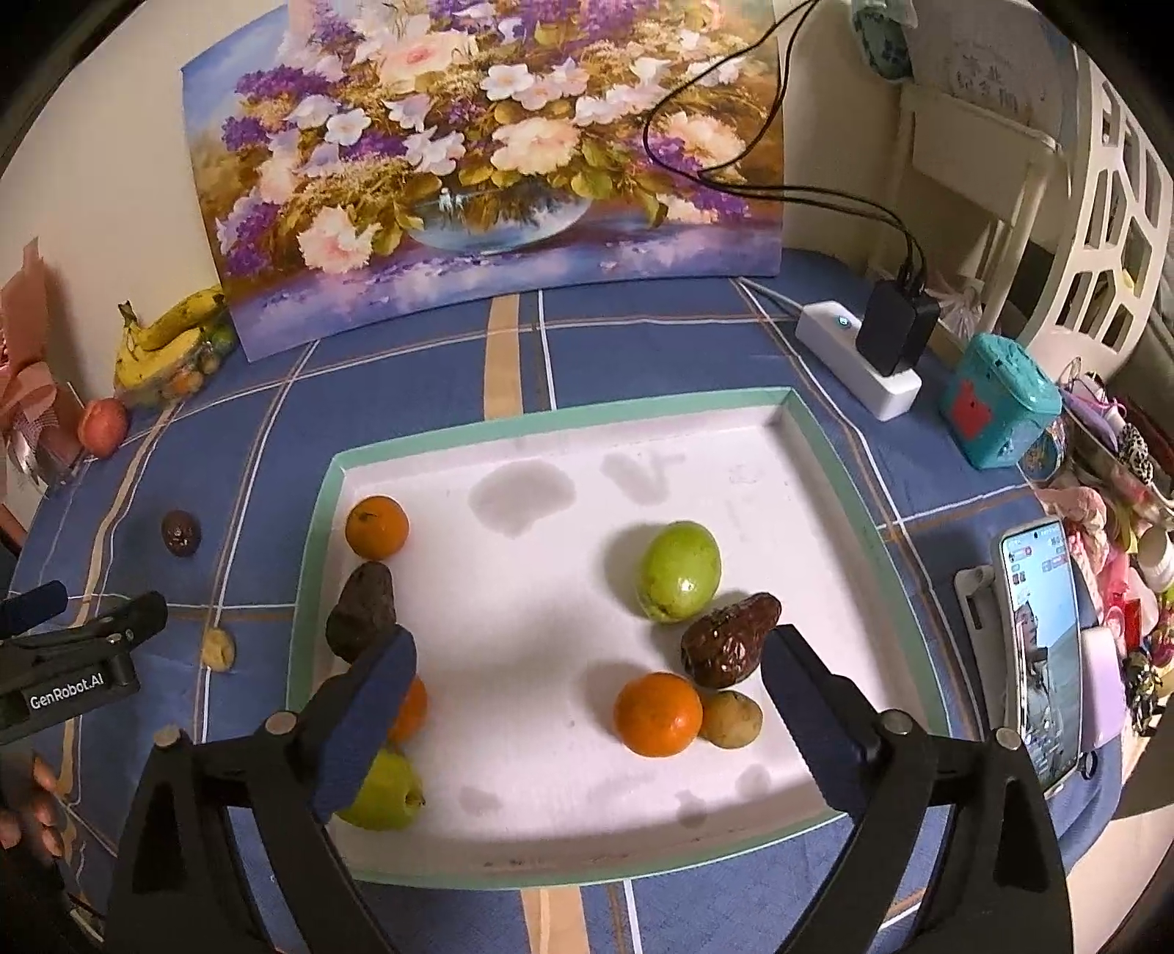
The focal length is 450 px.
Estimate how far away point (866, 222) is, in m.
0.409
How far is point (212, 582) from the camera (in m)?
0.226
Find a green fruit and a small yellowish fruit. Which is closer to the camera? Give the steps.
Green fruit: pixel (678, 571), depth ≈ 18.3 cm
Small yellowish fruit: pixel (729, 720), depth ≈ 15.6 cm
Comparison: 15.6 < 18.3
Answer: small yellowish fruit
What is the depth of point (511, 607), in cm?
21.2
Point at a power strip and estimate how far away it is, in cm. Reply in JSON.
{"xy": [858, 360], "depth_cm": 27.9}
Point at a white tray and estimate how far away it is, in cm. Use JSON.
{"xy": [557, 422], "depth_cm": 25.4}
